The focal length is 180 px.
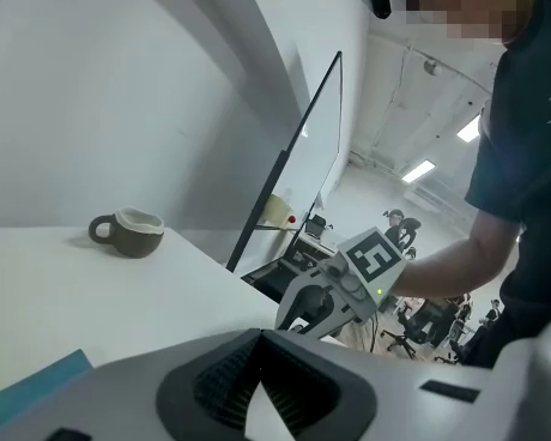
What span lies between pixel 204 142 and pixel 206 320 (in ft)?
2.196

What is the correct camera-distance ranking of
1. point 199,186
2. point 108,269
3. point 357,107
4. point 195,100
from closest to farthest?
point 108,269, point 195,100, point 199,186, point 357,107

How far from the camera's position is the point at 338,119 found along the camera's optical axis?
1.129m

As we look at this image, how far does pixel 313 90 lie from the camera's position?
3.036 ft

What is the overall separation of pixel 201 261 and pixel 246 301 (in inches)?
5.71

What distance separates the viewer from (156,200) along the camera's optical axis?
0.587m

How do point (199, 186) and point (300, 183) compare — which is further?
point (300, 183)

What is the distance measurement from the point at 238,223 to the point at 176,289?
102.6 cm

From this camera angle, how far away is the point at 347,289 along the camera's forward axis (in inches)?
8.92

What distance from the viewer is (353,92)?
193.2cm

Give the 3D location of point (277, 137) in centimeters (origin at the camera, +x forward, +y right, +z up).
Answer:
(117.7, 1.7, 55.8)

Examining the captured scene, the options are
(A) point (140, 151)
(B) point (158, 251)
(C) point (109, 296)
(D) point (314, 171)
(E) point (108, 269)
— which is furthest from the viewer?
(D) point (314, 171)

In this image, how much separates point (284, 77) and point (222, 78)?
268 mm

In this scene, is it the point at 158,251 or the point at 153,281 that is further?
the point at 158,251

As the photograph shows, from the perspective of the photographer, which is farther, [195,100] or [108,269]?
[195,100]

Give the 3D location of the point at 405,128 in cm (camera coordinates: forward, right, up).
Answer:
(260.5, 217.7, 157.8)

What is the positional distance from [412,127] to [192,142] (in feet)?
11.096

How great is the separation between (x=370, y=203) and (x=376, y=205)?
0.153 m

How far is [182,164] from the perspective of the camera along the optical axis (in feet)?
2.066

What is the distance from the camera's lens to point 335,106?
94.2cm

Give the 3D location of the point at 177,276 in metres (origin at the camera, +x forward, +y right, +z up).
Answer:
(0.290, -0.177, -0.099)

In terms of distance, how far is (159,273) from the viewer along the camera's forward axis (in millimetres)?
268

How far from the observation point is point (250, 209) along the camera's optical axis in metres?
1.342
